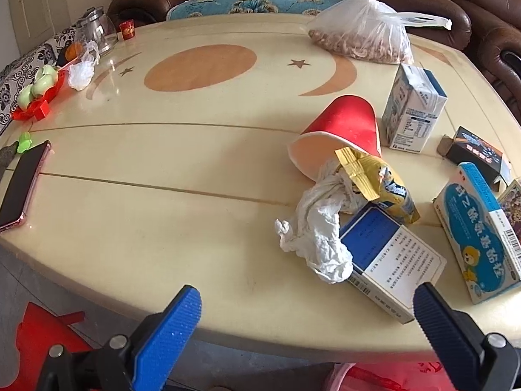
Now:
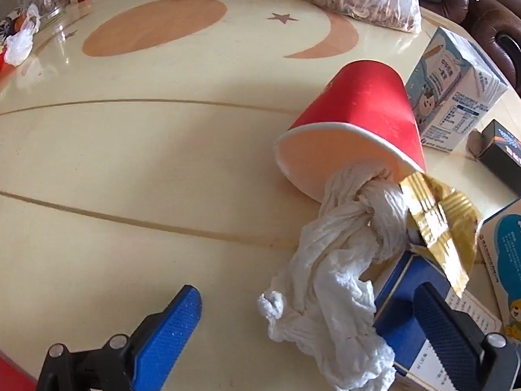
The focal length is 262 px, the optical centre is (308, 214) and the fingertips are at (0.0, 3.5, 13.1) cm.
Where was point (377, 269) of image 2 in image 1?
[348, 216]
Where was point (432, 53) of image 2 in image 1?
[396, 83]
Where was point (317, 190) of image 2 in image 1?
[315, 174]
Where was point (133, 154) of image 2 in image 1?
[198, 156]
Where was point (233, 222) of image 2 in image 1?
[263, 193]
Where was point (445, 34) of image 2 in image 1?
[403, 68]
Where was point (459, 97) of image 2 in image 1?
[410, 111]
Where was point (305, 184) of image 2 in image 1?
[308, 171]
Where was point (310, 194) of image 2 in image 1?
[311, 178]
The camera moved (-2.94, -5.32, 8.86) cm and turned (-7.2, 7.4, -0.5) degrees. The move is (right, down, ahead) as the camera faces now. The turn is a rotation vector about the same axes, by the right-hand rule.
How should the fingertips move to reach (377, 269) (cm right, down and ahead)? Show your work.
Match in image 1: (348, 216)
Lens distortion: small
Without the rotation = (348, 216) rotated by (7.2, -7.4, 0.5) degrees = (314, 183)
Parallax in y = 183 - 269 = -86 px
Pixels from centre = 183 - 214 = -31 px
Depth = (focal length * move down - pixels from centre * move ahead) / parallax = (262 * (-5.32) - (-31) * 8.86) / (-86) = (-1393.84 - (-274.66)) / (-86) = -1119.18 / (-86) = 13.0 cm
Right of the camera: about 3.5 cm
Down from the camera: about 2.9 cm
Offset = (right, down, depth) - fingertips = (3.5, 2.9, 13.0) - (0.0, 3.5, 13.1) = (3.5, -0.6, -0.1) cm
Is that point where the fingertips would close? maybe
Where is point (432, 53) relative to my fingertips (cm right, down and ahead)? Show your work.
Match in image 1: (396, 83)
Lens distortion: too large to triangulate
Estimated depth: about 16.0 cm
Right of the camera: about 9.7 cm
Down from the camera: about -12.6 cm
Offset = (right, down, depth) - fingertips = (9.7, -12.6, 16.0) - (0.0, 3.5, 13.1) = (9.7, -16.1, 2.9) cm
Is that point where the fingertips would close? no
